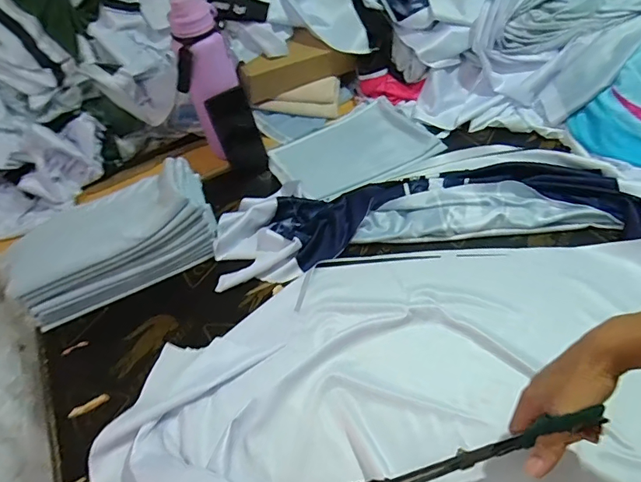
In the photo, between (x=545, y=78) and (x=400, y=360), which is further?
(x=545, y=78)

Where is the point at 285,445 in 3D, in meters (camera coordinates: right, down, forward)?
(-0.042, 0.248, 0.548)

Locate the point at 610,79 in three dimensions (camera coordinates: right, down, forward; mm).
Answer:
(537, -298, 826)

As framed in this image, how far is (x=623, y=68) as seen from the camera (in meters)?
0.77

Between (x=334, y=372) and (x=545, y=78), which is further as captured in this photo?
(x=545, y=78)

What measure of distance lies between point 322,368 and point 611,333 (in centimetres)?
33.9

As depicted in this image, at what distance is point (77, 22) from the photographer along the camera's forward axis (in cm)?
79.7

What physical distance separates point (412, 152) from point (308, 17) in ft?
1.14

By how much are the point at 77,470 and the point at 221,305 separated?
27.1cm

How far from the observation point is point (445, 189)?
30.22 inches

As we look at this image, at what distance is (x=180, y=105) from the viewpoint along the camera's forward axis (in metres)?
0.88

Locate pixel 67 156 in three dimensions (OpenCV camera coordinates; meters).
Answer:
(-0.462, -0.153, 0.846)

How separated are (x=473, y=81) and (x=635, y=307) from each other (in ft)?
1.79

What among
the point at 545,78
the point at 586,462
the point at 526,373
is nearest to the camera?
the point at 586,462

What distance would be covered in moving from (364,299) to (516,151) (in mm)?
428

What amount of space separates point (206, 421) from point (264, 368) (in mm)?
95

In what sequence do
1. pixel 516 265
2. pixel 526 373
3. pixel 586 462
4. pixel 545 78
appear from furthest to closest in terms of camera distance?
pixel 545 78, pixel 516 265, pixel 526 373, pixel 586 462

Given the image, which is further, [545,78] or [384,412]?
[545,78]

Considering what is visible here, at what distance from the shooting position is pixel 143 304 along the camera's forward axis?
71.6 centimetres

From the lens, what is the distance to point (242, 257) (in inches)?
29.55

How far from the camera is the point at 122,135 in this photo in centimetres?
88.2

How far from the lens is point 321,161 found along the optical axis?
0.86 meters

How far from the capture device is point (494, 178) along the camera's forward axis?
776 mm
